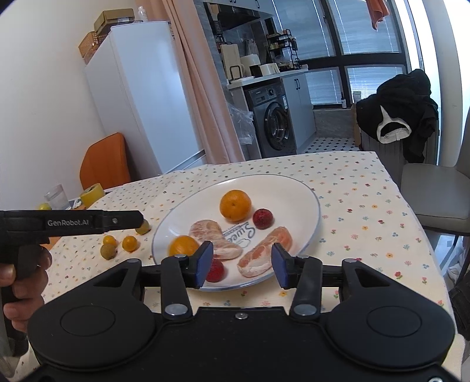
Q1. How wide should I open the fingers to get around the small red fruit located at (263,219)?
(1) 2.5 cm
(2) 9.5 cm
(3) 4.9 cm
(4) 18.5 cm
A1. 1

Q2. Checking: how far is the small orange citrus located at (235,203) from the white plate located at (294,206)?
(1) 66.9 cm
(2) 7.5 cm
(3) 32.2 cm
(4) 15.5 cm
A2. 2

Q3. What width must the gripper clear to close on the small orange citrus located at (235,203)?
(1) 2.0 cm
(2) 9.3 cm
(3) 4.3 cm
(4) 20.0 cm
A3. 3

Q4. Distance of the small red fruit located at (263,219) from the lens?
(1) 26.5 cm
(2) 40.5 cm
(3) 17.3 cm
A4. 1

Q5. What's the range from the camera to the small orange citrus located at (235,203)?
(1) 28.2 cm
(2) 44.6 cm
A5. 1

